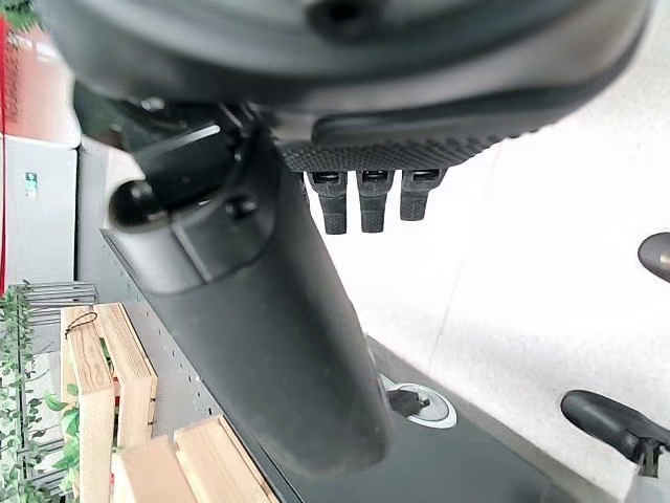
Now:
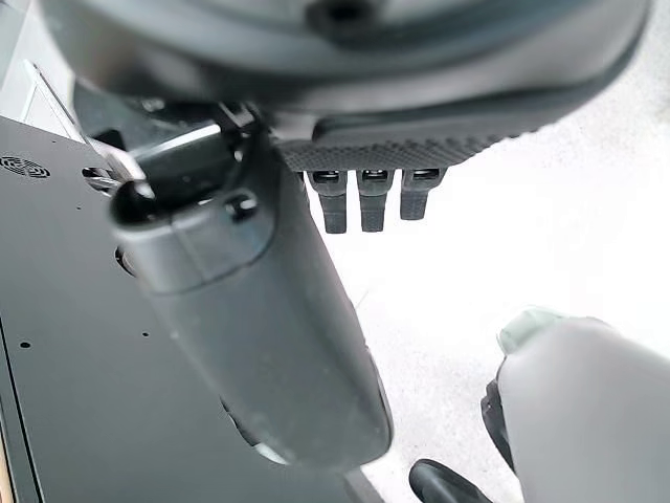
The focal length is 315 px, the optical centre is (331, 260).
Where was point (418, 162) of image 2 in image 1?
on the gripper
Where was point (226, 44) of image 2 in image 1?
on the gripper
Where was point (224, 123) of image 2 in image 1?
on the gripper
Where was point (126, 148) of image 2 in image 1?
on the gripper
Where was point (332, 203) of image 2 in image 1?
on the gripper
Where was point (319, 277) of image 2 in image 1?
on the gripper
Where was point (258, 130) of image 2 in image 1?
on the gripper
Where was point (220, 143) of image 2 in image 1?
on the gripper
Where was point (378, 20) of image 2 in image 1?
on the gripper
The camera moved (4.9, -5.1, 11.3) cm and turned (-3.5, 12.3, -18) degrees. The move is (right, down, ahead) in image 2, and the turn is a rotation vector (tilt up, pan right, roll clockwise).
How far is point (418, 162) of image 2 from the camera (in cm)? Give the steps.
Match in image 1: it moves with the camera, so can't triangulate
Depth ≈ 8.1 cm
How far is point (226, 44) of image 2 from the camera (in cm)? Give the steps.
Match in image 1: it moves with the camera, so can't triangulate
Depth ≈ 4.2 cm
